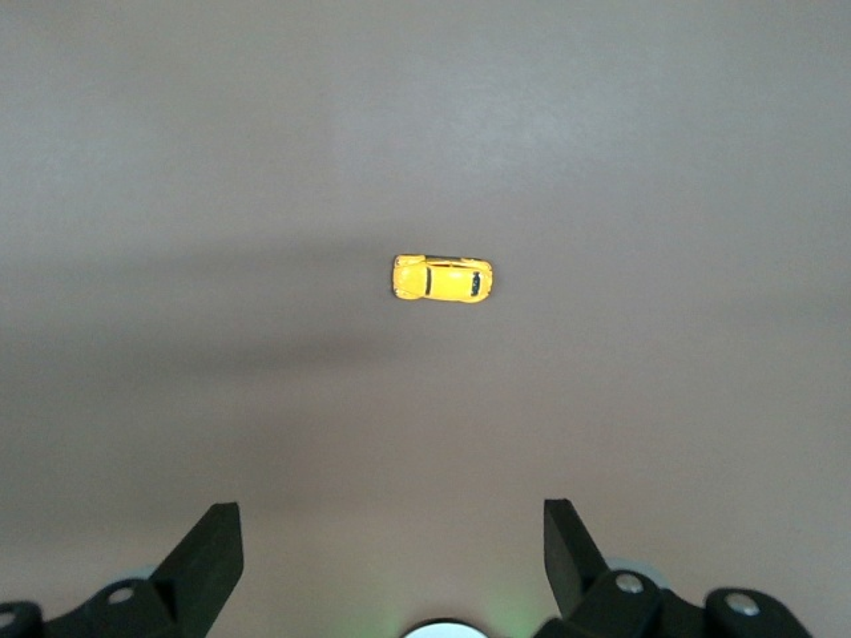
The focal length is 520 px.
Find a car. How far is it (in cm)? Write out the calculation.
Location: (442, 279)
Endpoints: (391, 275), (492, 282)
Size in the image = sqrt((492 - 391)^2 + (282 - 275)^2) = 101 px
Physical size ≈ 10.8 cm
Depth = focal length * physical size / size in the image = 520 * 10.8 / 101 = 55.6 cm
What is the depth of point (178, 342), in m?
0.587
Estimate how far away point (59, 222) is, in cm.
54.9
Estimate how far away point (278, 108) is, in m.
0.523
